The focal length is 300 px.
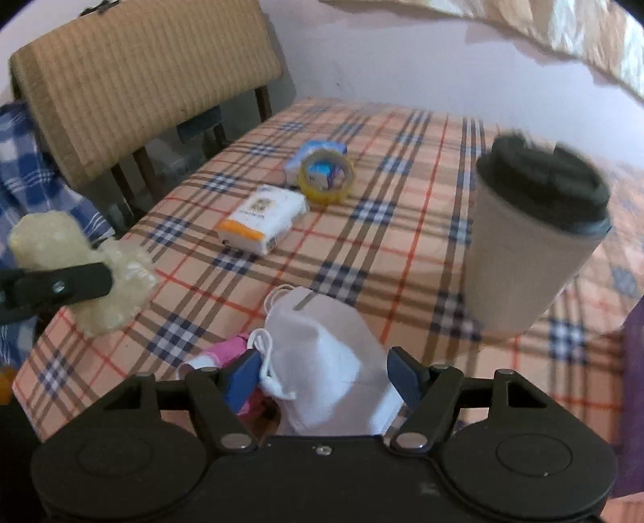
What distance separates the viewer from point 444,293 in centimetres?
21.3

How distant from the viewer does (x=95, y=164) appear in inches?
19.31

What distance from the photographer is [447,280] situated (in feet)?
0.724

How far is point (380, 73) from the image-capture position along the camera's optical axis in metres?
0.801

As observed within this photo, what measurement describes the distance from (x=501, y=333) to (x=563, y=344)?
0.059 metres

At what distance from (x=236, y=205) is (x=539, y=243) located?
28.6 cm

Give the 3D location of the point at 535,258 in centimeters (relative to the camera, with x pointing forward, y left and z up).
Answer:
(11.7, -10.0, 1.2)

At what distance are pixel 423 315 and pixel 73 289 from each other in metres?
0.212

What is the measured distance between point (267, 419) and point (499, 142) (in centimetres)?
20.4

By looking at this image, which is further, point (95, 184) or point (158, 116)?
point (95, 184)

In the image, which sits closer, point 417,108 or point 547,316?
point 547,316

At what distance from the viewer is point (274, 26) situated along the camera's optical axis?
782mm

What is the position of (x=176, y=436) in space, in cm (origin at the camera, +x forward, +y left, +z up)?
(5.3, 3.2, -3.3)

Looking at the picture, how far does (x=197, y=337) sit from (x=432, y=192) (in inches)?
10.43

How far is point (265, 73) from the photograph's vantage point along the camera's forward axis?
2.456 ft

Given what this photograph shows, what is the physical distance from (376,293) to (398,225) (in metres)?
0.081

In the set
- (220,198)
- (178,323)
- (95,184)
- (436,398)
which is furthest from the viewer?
(95,184)

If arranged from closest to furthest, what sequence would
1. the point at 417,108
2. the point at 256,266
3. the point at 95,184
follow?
the point at 256,266, the point at 417,108, the point at 95,184

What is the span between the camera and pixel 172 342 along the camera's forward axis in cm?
20.6

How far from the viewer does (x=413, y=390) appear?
0.320ft

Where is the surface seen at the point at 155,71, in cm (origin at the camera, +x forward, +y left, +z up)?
(50.3, 40.8, 51.2)

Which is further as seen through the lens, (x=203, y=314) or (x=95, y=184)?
(x=95, y=184)

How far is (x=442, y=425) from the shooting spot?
0.062 metres
